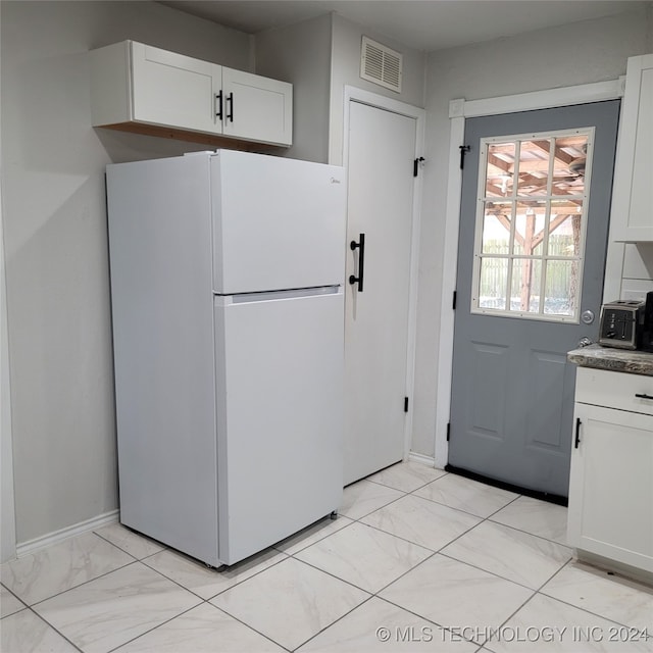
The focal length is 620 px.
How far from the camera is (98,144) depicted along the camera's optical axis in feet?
8.78

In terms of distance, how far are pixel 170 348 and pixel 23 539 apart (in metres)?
1.01

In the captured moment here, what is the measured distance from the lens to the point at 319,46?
296 centimetres

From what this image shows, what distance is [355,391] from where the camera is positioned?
3.35 meters

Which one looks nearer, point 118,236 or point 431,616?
point 431,616

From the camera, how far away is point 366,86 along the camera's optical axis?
10.3 ft

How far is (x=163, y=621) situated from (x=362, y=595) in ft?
2.42

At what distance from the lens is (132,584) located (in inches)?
94.7

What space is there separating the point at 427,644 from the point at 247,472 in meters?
0.91

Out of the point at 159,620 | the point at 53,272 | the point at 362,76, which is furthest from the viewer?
the point at 362,76

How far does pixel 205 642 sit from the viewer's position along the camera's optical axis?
2.07m

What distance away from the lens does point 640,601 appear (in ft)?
7.69

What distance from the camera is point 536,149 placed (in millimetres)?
3166

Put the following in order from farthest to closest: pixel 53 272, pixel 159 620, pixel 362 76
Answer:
pixel 362 76, pixel 53 272, pixel 159 620

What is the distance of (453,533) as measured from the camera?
287 centimetres

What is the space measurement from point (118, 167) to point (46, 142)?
0.95 ft

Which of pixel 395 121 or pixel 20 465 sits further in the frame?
pixel 395 121

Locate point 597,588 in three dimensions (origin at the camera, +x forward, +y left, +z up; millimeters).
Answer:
(2432, -1071, -1034)

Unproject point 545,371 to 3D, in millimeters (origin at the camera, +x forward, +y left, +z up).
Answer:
(3223, -1146, -238)

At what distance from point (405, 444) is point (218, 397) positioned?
67.2 inches

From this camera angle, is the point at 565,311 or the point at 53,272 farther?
the point at 565,311

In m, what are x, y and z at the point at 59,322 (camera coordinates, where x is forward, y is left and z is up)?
(2.63, 1.14, 0.02)

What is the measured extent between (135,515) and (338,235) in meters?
1.57
